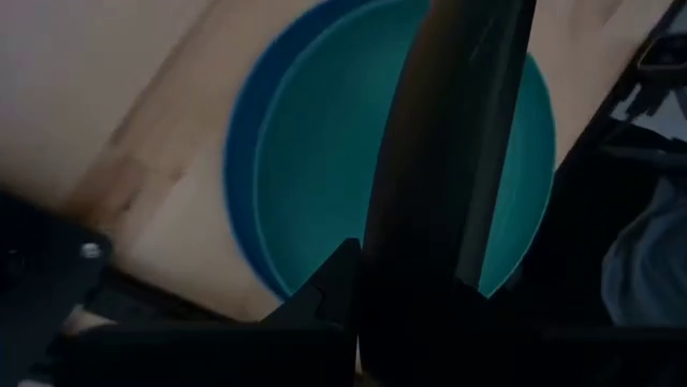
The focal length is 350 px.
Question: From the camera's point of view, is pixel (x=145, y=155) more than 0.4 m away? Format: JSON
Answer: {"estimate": false}

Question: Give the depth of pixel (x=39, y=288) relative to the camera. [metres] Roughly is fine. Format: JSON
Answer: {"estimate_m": 0.20}

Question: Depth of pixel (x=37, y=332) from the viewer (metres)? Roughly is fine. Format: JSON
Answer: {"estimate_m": 0.21}

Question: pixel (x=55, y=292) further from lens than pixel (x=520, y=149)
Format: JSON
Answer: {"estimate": false}

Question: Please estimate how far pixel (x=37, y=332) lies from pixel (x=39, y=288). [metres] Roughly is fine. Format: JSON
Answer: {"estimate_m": 0.03}

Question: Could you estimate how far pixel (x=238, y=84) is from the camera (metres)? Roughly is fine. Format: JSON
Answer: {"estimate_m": 0.23}

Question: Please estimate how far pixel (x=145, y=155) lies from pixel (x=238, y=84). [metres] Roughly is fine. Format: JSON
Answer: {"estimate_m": 0.08}

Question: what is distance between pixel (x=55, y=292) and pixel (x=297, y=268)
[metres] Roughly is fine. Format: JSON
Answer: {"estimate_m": 0.15}

